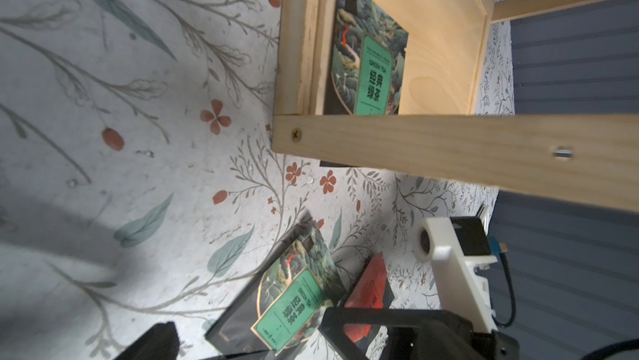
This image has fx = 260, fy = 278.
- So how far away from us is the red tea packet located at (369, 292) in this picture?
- 9.8 inches
